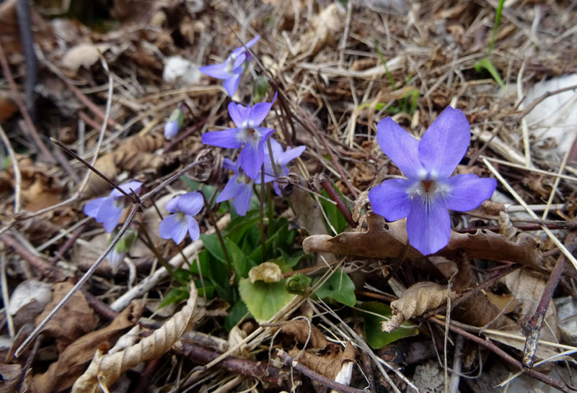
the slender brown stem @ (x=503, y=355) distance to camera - 9 centimeters
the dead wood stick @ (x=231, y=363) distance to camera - 10 centimeters
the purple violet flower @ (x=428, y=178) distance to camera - 8 centimeters
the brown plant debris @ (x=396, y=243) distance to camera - 9 centimeters
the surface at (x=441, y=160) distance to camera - 8 centimeters
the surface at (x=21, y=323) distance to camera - 11 centimeters
